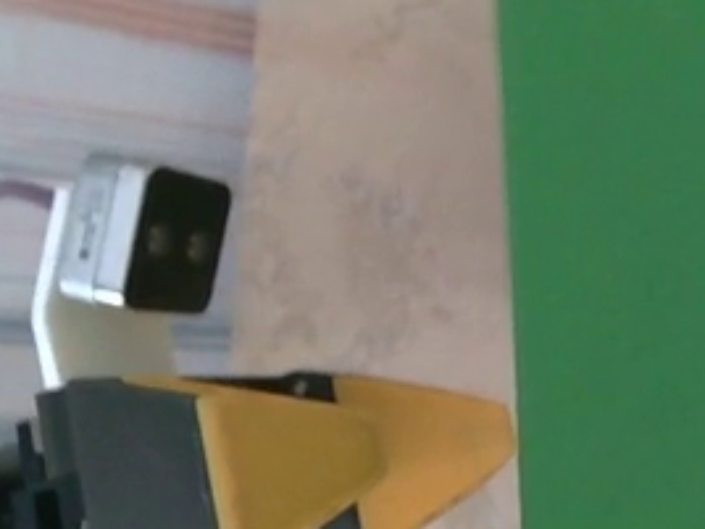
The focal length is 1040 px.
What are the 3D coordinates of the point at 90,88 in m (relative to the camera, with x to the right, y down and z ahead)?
(-0.173, -0.119, 0.744)

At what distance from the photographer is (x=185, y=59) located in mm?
770

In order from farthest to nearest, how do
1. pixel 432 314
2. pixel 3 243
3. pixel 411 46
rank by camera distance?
1. pixel 3 243
2. pixel 411 46
3. pixel 432 314

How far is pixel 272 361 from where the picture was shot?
68.8cm

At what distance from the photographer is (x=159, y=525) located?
227 mm

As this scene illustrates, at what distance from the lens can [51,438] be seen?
24.4 cm

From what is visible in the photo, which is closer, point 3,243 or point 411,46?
point 411,46

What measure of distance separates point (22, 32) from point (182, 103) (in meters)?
0.111

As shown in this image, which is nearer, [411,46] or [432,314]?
[432,314]

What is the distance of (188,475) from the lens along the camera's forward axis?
0.736ft

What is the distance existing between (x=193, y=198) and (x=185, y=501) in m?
0.111

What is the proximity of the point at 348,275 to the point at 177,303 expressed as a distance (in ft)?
0.946

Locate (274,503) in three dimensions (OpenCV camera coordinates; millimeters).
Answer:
(-16, 50, 223)

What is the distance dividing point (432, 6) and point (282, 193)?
19.7 cm

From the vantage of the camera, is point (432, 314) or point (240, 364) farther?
point (240, 364)

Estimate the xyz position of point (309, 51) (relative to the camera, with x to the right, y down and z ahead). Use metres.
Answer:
(-0.025, -0.133, 0.665)

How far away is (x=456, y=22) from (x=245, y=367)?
312 millimetres

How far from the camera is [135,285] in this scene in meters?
0.296

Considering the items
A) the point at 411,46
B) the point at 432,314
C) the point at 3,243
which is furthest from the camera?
the point at 3,243

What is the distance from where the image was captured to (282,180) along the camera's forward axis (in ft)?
2.255

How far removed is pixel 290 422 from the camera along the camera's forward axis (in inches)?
8.97

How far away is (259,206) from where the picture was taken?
2.370 feet

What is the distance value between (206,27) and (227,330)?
0.711ft
